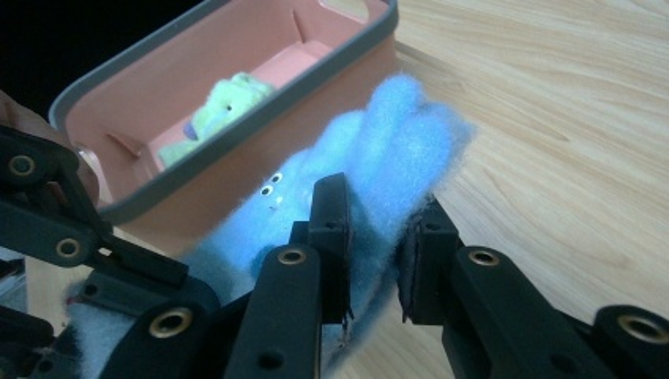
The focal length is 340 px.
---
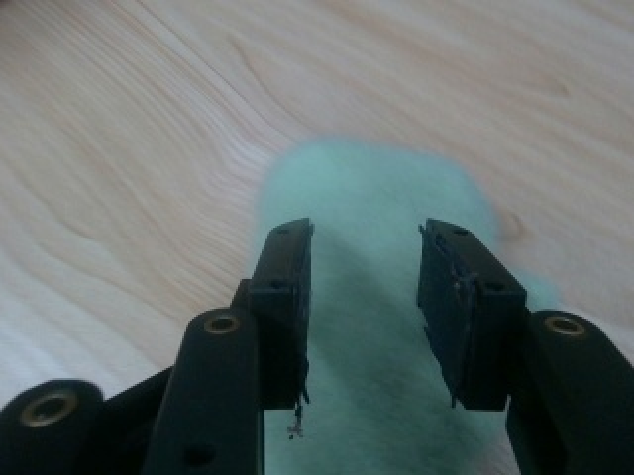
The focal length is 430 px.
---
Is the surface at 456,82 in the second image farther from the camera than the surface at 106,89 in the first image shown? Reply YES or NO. NO
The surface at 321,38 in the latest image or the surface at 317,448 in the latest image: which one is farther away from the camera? surface at 321,38 in the latest image
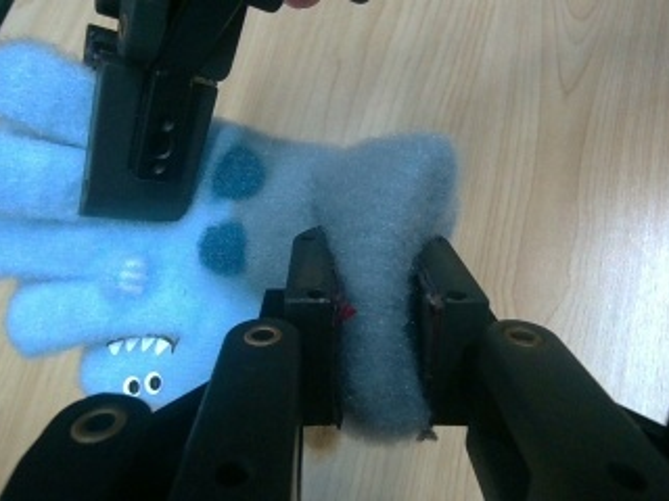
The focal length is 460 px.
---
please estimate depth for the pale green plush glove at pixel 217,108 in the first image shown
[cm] 29.6
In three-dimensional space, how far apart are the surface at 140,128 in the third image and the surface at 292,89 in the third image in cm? 20.0
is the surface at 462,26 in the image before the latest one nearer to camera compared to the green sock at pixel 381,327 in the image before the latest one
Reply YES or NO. NO
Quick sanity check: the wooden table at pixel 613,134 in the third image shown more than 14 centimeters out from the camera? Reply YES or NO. YES
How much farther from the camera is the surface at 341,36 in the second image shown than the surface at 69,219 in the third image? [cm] 6.7
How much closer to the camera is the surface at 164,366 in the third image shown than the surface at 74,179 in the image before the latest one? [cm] 5.5
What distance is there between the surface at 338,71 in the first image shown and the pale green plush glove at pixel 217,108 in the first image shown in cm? 12.1
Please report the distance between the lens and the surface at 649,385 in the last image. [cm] 18.1
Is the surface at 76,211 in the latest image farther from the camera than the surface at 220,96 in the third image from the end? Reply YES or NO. NO
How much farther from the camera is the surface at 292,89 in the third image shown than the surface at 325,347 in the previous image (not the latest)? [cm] 18.1
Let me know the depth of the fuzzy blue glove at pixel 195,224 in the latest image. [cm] 10.8
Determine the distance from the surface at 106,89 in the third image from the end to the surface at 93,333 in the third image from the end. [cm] 31.1
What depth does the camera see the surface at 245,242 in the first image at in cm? 10.1
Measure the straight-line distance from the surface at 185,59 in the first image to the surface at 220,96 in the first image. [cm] 9.0
